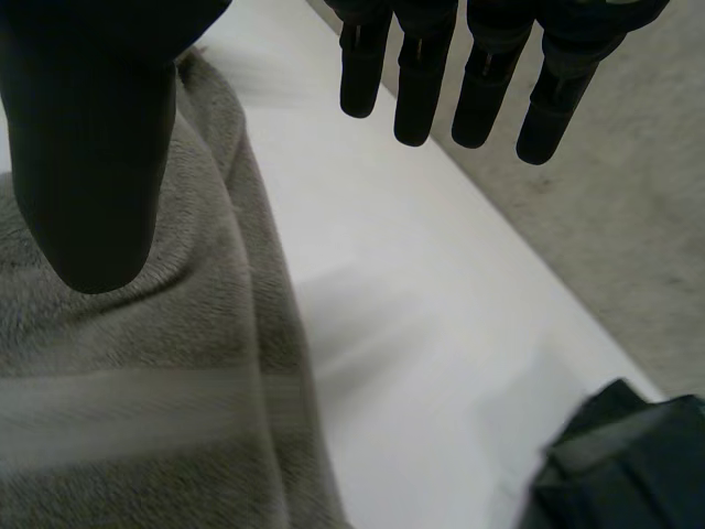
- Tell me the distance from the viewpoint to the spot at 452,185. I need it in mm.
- approximately 613 mm
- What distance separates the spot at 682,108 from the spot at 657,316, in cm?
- approximately 25.6 cm
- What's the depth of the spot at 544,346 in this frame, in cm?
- approximately 45.8 cm
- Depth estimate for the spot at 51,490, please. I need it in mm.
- approximately 169 mm
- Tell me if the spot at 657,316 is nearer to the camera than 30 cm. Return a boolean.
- false
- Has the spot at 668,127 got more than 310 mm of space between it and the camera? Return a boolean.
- true
